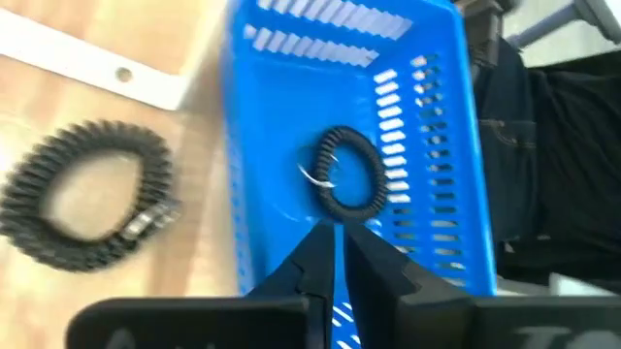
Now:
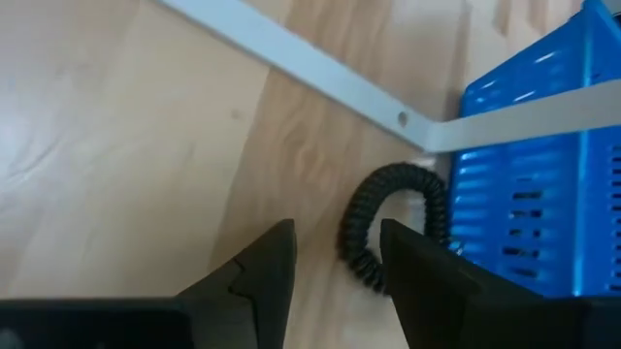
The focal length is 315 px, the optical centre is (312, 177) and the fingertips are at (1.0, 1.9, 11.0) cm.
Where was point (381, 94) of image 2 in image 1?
[92, 48]
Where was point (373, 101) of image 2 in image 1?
[74, 54]
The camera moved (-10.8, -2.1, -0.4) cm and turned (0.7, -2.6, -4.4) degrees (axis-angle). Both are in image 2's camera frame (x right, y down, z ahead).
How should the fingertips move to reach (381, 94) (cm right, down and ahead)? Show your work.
In image 1: (92, 48)
Lens distortion: small
With the camera's turn undone = (92, 48) rotated by (-0.7, 2.6, 4.4) degrees = (124, 41)
Shift in x = 124 − 381 = -257 px
Pixels from centre = 124 − 312 = -188 px
Depth = (focal length × move right − pixels from centre × move ahead) ÷ shift = (315 × (-10.8) − (-188) × (-0.4)) ÷ (-257) = (-3402 − 75.2) ÷ (-257) = -3477.2 ÷ (-257) = 13.5 cm
Right of the camera = (x − centre x) × depth ÷ focal length = (381 − 312) × 13.5 ÷ 315 = 3.0 cm
Down from the camera = (y − centre y) × depth ÷ focal length = (94 − 177) × 13.5 ÷ 315 = -3.6 cm
Offset = (right, down, depth) − fingertips = (3.0, -3.6, 13.5) − (1.0, 1.9, 11.0) = (2.0, -5.5, 2.5) cm
Would closing now pinch that exact spot? no
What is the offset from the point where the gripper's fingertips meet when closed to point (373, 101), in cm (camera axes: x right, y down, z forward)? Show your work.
In image 1: (74, 54)
Lens distortion: small
With the camera's turn undone = (74, 54) rotated by (-0.7, 2.6, 4.4) degrees = (106, 46)
Shift in x = 106 − 373 = -267 px
Pixels from centre = 106 − 312 = -206 px
Depth = (focal length × move right − pixels from centre × move ahead) ÷ shift = (315 × (-10.8) − (-206) × (-0.4)) ÷ (-267) = (-3402 − 82.4) ÷ (-267) = -3484.4 ÷ (-267) = 13.1 cm
Right of the camera = (x − centre x) × depth ÷ focal length = (373 − 312) × 13.1 ÷ 315 = 2.5 cm
Down from the camera = (y − centre y) × depth ÷ focal length = (101 − 177) × 13.1 ÷ 315 = -3.2 cm
Offset = (right, down, depth) − fingertips = (2.5, -3.2, 13.1) − (1.0, 1.9, 11.0) = (1.5, -5.1, 2.1) cm
Would closing now pinch that exact spot? no
